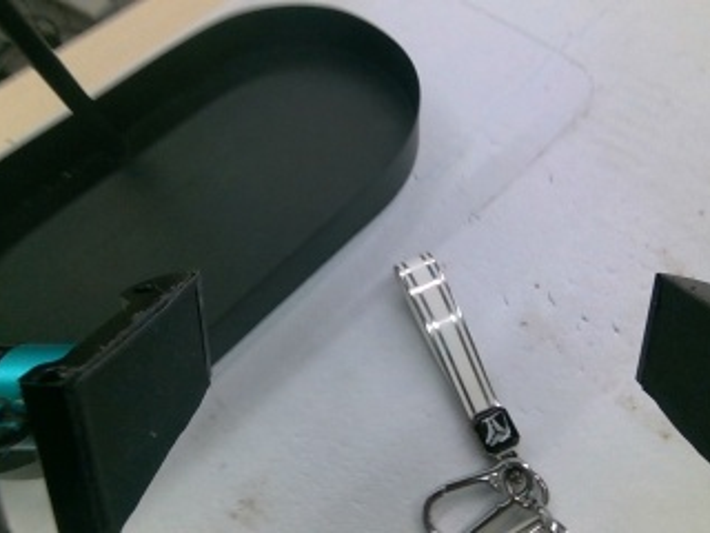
distance from camera to the spot at pixel (x=345, y=147)?
Answer:
Its depth is about 27.1 cm.
distance from camera to the spot at pixel (x=289, y=316)?
Answer:
Its depth is about 23.0 cm.
distance from camera to the spot at pixel (x=176, y=460)?
Answer:
Its depth is about 20.6 cm.
distance from camera to the spot at pixel (x=393, y=252)?
Answer:
Its depth is about 23.9 cm.
distance from camera to the spot at pixel (x=96, y=121)?
Answer:
Its depth is about 25.8 cm.
distance from camera to the spot at pixel (x=222, y=227)?
Answer:
Its depth is about 25.6 cm.
Guess how far the spot at pixel (x=484, y=103) is from the lens.
Answer:
I'd estimate 27.6 cm.
